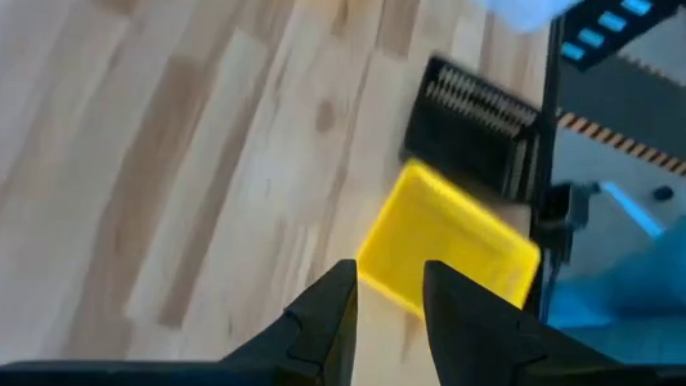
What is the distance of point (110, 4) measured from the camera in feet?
1.281

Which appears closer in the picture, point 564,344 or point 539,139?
point 564,344

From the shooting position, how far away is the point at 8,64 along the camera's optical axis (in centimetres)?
35.3

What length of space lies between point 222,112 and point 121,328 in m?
0.202

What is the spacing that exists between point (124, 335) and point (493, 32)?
1.676ft

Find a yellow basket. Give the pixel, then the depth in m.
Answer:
(452, 251), 0.422 m

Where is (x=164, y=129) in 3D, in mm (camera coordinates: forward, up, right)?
(375, 56, -157)

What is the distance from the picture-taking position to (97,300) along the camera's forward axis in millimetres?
329

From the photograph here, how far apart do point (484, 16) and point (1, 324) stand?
571 millimetres

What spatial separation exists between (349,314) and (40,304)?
13.20 inches

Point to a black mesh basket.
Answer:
[472,126]

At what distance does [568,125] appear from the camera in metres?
1.663

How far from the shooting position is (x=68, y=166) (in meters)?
0.346

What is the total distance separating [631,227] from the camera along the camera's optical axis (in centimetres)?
160.5

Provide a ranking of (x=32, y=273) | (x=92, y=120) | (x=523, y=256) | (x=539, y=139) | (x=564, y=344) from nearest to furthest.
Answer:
(x=564, y=344) → (x=32, y=273) → (x=92, y=120) → (x=523, y=256) → (x=539, y=139)

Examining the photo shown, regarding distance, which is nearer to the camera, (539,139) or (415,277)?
(415,277)

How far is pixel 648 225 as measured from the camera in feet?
5.307

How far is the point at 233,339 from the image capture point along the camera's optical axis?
0.349 metres

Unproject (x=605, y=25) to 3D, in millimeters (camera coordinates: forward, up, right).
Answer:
(709, 291, 456)
